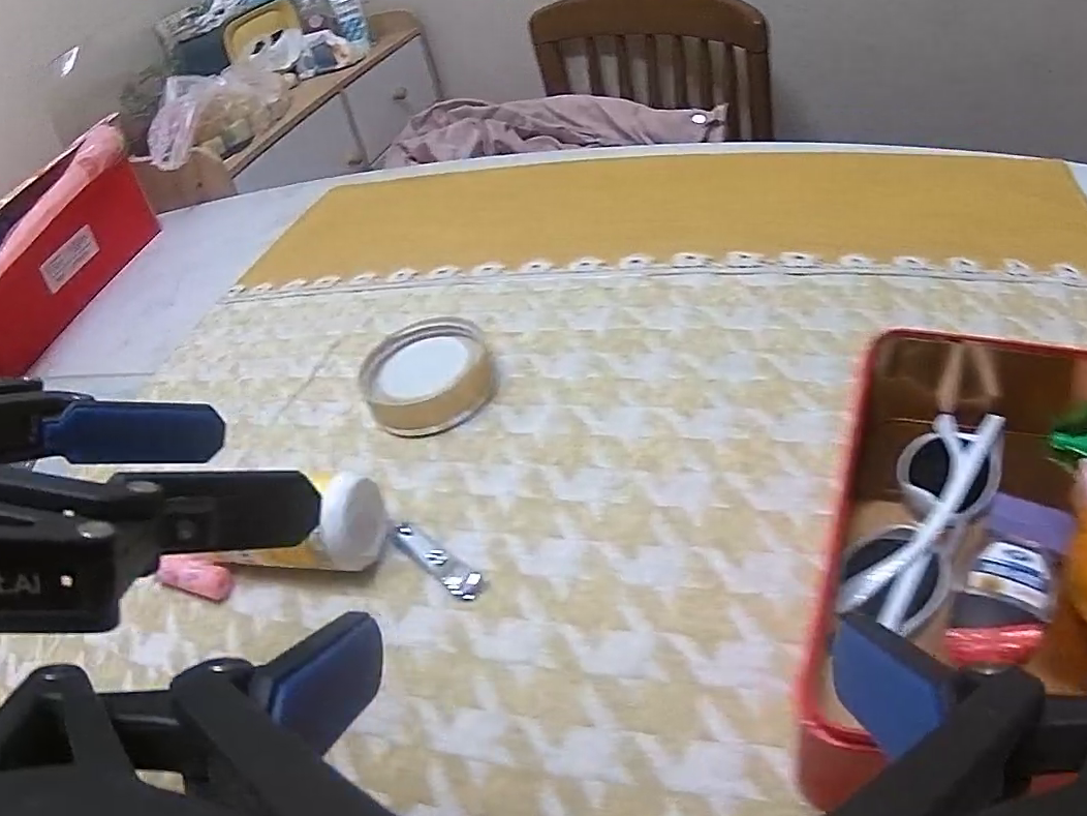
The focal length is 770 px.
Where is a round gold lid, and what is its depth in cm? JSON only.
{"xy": [425, 375], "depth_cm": 41.3}
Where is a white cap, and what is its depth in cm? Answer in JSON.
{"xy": [347, 522], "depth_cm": 31.9}
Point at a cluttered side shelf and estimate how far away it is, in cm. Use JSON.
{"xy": [285, 50], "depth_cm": 101.0}
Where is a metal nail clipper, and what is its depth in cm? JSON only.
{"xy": [445, 567], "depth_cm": 33.5}
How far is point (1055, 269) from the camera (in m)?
0.415
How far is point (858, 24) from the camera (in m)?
1.058
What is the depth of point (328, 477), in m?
0.330
